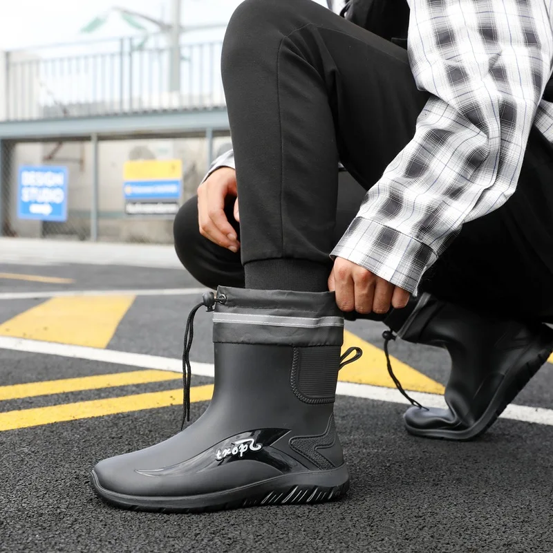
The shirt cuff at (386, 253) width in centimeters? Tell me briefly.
Something like 5.3 centimetres.
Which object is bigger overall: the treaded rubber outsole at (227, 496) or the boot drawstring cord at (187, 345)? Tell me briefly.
Going with the treaded rubber outsole.
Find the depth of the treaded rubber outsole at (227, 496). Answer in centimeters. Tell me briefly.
About 113.0 centimetres from the camera.
